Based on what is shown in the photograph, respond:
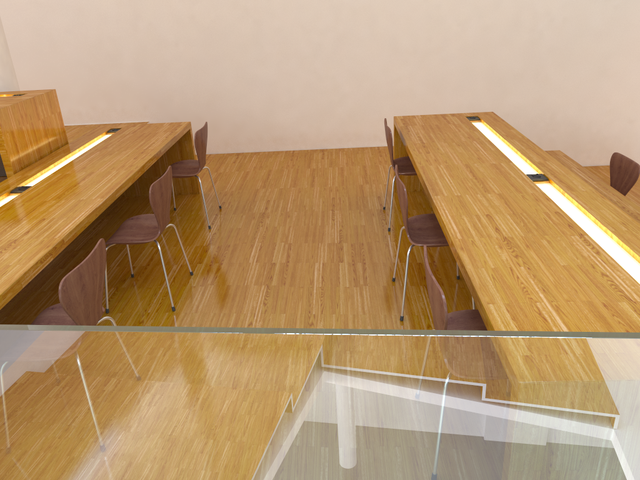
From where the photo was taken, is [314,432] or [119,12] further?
[119,12]

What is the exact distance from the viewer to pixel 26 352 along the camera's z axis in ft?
4.69

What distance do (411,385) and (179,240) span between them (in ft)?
7.00

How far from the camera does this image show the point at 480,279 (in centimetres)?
186

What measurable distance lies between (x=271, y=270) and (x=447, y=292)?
1041 mm

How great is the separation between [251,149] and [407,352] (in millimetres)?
4804

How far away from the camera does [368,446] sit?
144cm

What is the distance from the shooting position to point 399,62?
18.0ft

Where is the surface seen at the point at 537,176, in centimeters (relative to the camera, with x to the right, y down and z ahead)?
(110, -32, 281)

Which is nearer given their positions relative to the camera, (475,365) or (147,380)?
(475,365)

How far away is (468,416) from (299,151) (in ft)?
15.3

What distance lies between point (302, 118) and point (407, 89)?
1108mm

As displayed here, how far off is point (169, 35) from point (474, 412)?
5.07 metres

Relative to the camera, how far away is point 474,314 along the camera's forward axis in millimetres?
2046

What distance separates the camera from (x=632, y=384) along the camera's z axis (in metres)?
1.29

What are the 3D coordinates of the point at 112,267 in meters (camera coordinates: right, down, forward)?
(-1.30, 0.17, 3.48)

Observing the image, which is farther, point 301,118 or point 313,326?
point 301,118

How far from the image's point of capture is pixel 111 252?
3695 mm

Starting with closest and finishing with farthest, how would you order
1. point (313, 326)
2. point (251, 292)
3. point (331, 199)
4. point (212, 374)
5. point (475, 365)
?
point (475, 365) < point (212, 374) < point (313, 326) < point (251, 292) < point (331, 199)

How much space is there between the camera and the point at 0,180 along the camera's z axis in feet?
13.3

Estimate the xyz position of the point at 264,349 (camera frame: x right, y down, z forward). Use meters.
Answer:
(-0.14, 0.27, 1.35)

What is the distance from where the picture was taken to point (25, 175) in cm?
329

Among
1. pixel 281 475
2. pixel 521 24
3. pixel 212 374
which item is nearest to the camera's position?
pixel 212 374
